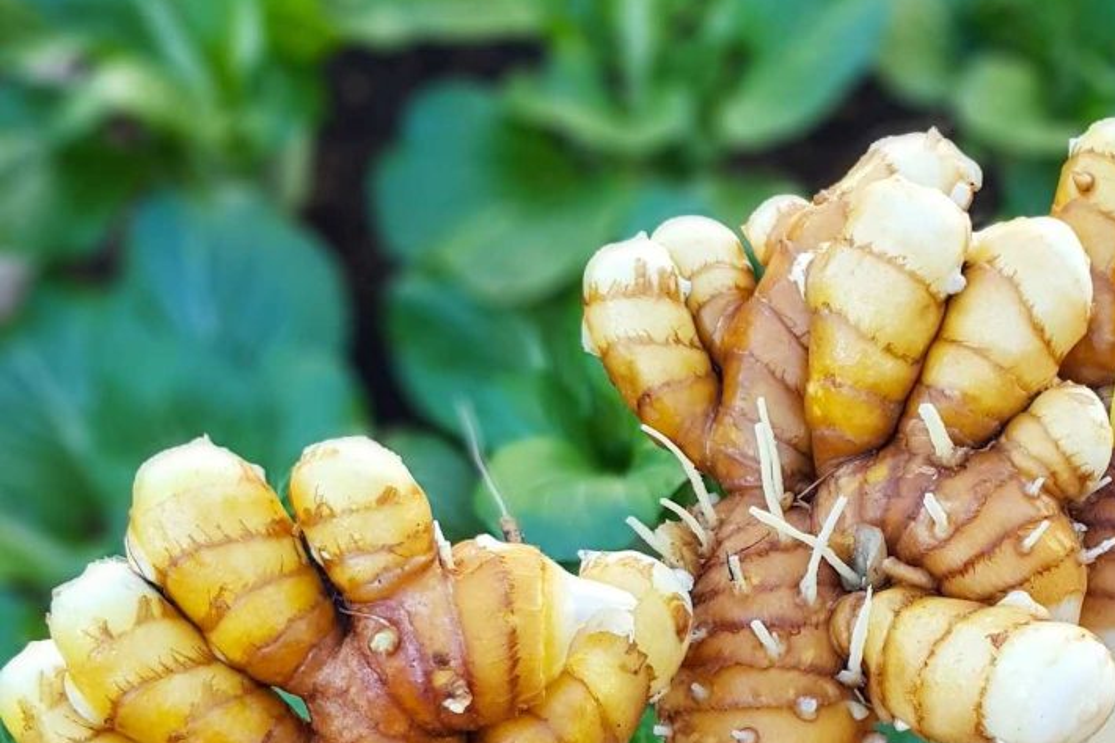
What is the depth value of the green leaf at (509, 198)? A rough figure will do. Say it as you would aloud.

Nine hundred seventy-nine millimetres.

